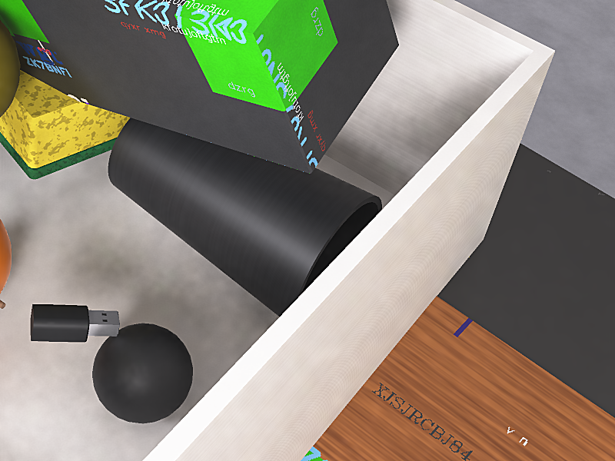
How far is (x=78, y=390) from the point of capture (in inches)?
16.92

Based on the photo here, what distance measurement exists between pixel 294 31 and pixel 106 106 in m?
0.120

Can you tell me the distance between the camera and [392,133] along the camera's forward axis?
50.4 centimetres

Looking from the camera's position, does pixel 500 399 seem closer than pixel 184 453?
No

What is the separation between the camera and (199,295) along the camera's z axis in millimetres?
470

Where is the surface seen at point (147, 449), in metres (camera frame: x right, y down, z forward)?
(-0.064, 0.088, 0.416)

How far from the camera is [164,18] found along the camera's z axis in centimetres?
35.5

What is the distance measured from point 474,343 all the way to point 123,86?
0.639 feet

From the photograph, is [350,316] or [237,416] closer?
[237,416]

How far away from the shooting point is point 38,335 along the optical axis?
1.290ft

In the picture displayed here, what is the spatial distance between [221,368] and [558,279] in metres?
0.175

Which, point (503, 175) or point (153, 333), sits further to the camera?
point (503, 175)

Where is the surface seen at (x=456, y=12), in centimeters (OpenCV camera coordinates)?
(6.3, -9.2, 44.0)

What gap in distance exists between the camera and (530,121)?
1515 millimetres

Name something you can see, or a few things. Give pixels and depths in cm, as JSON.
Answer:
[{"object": "ball", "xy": [142, 373], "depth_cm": 39.6}, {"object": "cup", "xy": [241, 208], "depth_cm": 43.2}]

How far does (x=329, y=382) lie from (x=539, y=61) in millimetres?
157

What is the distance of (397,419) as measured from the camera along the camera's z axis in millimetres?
442

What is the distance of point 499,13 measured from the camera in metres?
1.685
